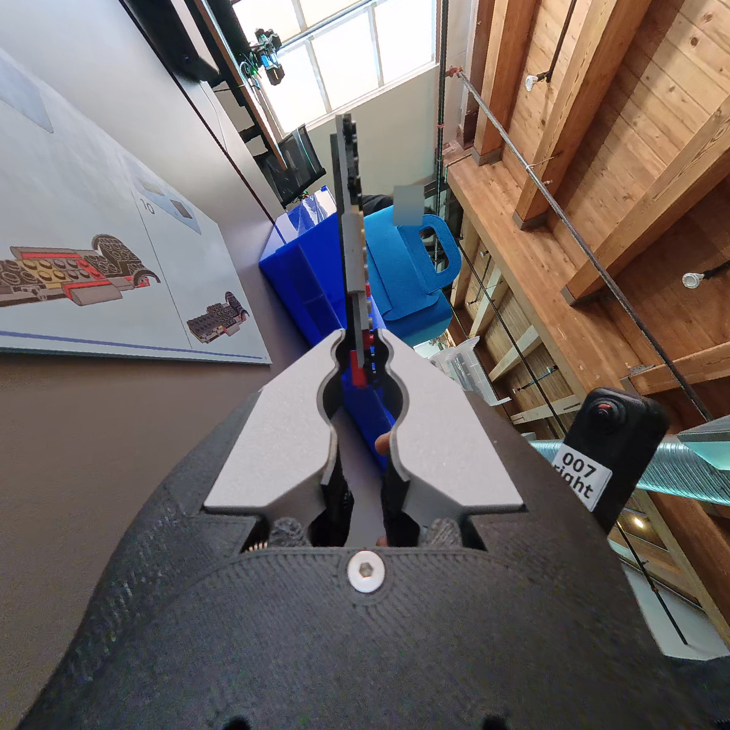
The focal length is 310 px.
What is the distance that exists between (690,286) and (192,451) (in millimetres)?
3422

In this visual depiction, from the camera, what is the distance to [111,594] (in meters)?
0.05

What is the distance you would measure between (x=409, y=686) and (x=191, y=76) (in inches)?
22.09

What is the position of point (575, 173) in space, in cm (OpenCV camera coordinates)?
(221.8, -201.4, 322.2)

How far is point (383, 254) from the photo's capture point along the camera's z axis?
72.6 centimetres

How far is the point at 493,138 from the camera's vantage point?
4077 mm

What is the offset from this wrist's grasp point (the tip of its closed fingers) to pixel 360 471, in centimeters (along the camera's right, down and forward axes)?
(-0.6, 15.4, 24.5)

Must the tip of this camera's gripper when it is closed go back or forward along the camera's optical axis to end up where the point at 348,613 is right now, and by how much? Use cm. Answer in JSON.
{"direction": "back", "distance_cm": 10.7}

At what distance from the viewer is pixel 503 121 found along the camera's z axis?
389.1 centimetres

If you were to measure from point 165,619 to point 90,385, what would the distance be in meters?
0.09

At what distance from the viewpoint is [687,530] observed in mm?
2977

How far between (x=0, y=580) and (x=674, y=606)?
6104 mm

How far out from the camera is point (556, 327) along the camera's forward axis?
367.5 centimetres

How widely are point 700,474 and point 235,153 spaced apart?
306.9 cm

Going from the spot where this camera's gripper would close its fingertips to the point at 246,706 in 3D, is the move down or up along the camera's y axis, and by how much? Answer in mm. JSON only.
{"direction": "down", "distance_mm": 59}

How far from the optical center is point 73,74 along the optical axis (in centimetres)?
15.3

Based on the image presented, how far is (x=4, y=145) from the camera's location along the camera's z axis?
10.1cm

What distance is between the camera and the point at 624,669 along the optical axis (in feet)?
0.14

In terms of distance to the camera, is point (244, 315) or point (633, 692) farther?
point (244, 315)

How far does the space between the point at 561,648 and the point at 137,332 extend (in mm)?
154

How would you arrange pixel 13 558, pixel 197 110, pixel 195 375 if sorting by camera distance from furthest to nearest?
1. pixel 197 110
2. pixel 195 375
3. pixel 13 558

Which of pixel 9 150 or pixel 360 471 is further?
pixel 360 471

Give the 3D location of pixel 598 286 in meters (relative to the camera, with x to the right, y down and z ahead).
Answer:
(2.544, -0.860, 3.340)

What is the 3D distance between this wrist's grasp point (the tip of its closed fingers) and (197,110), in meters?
0.38

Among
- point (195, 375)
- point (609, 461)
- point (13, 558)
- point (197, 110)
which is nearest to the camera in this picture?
point (13, 558)

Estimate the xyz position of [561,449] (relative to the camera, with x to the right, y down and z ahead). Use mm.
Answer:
(146, 63, 228)

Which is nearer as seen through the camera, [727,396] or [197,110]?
[197,110]
